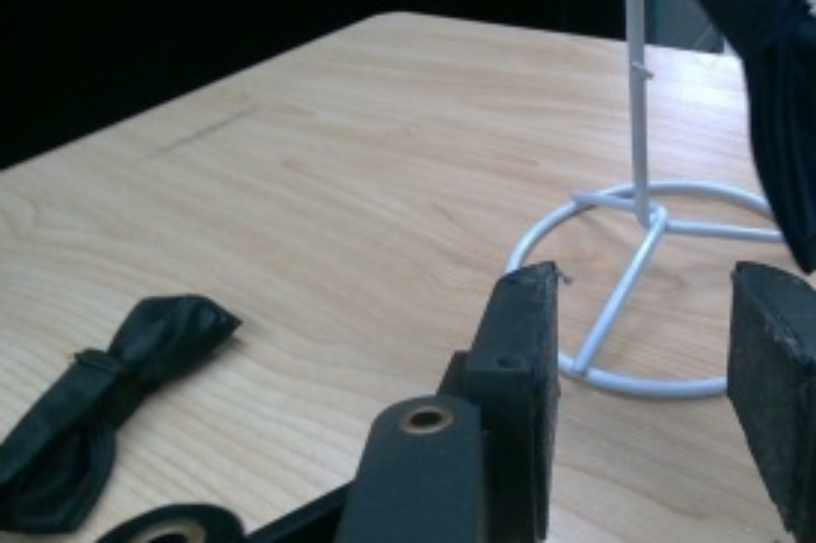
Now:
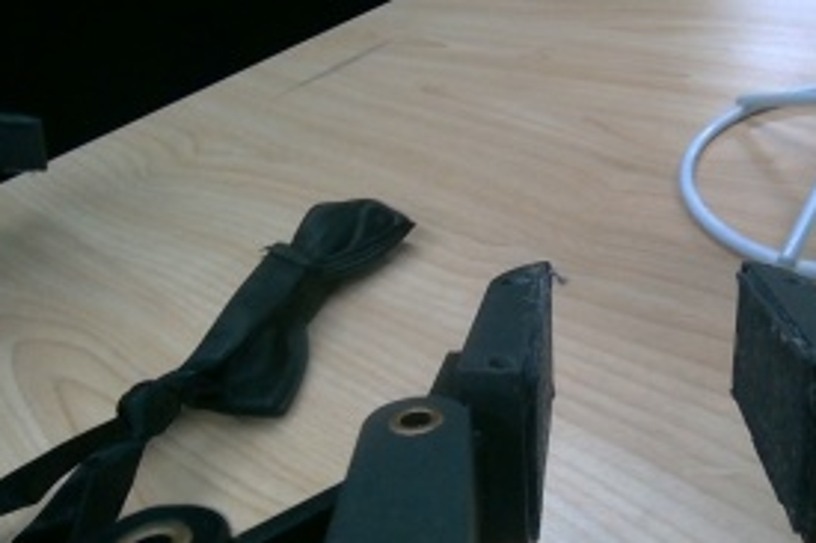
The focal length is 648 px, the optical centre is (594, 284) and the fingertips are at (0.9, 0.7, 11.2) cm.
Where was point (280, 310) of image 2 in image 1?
[85, 418]
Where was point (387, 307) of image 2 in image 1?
[203, 408]
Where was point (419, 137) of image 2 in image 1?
[269, 219]
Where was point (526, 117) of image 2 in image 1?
[378, 201]
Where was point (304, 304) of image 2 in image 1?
[114, 409]
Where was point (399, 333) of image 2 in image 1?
[210, 439]
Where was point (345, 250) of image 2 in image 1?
[166, 350]
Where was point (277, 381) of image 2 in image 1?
[69, 497]
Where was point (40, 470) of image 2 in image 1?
out of view
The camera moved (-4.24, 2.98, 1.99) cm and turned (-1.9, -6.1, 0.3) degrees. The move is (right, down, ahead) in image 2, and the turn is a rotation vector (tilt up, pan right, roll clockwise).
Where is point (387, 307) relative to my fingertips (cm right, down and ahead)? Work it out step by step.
Same point in image 1: (203, 408)
Lens distortion: small
Without the rotation = (203, 408) rotated by (1.9, 6.1, -0.3) degrees = (294, 381)
Disparity in x = 294 − 387 = -93 px
Pixels from centre = 294 − 594 = -300 px
Depth = (focal length × move right − pixels from centre × move ahead) / disparity = (648 × (-4.24) − (-300) × 1.99) / (-93) = (-2747.52 − (-597)) / (-93) = -2150.52 / (-93) = 23.1 cm
Right of the camera = (x − centre x) × depth / focal length = (387 − 594) × 23.1 / 648 = -7.4 cm
Down from the camera = (y − centre y) × depth / focal length = (307 − 284) × 23.1 / 648 = 0.8 cm
From the fingertips = (right, down, depth) − fingertips = (-7.4, 0.8, 23.1) − (0.9, 0.7, 11.2) = (-8.3, 0.1, 11.9) cm
Between the fingers? no
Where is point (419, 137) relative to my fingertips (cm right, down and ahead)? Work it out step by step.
Same point in image 1: (269, 219)
Lens distortion: small
Without the rotation = (269, 219) rotated by (1.9, 6.1, -0.3) degrees = (350, 202)
Disparity in x = 350 − 419 = -69 px
Pixels from centre = 350 − 594 = -244 px
Depth = (focal length × move right − pixels from centre × move ahead) / disparity = (648 × (-4.24) − (-244) × 1.99) / (-69) = (-2747.52 − (-485.56)) / (-69) = -2261.96 / (-69) = 32.8 cm
Right of the camera = (x − centre x) × depth / focal length = (419 − 594) × 32.8 / 648 = -8.9 cm
Down from the camera = (y − centre y) × depth / focal length = (137 − 284) × 32.8 / 648 = -7.4 cm
From the fingertips = (right, down, depth) − fingertips = (-8.9, -7.4, 32.8) − (0.9, 0.7, 11.2) = (-9.8, -8.1, 21.6) cm
Between the fingers? no
